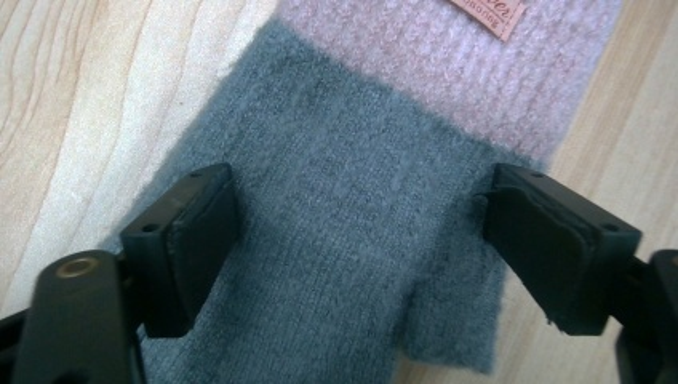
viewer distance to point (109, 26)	11.6 cm
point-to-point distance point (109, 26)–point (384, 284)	12.3 cm
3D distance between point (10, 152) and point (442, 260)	13.9 cm
